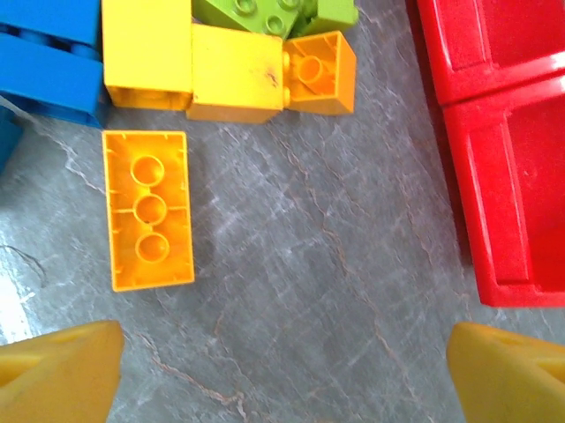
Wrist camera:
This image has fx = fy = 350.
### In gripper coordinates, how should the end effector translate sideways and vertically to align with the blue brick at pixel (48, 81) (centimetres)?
left by 8.3 and up by 6.0

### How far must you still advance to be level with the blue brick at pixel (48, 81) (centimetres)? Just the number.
5.8

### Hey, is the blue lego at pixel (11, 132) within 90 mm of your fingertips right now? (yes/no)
No

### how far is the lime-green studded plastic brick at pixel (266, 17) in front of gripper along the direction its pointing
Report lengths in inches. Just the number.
4.5

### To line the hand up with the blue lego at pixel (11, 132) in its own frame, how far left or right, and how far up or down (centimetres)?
left by 10.8 and up by 4.1

